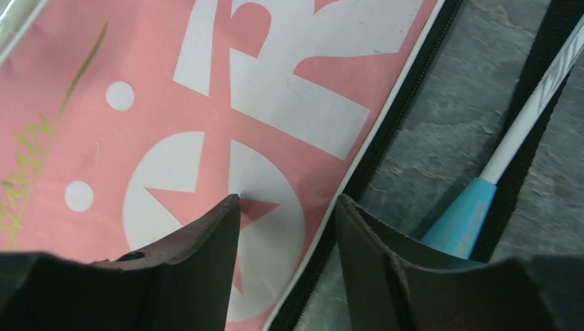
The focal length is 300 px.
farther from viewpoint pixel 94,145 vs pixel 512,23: pixel 94,145
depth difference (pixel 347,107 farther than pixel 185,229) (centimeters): 5
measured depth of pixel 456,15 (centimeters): 14
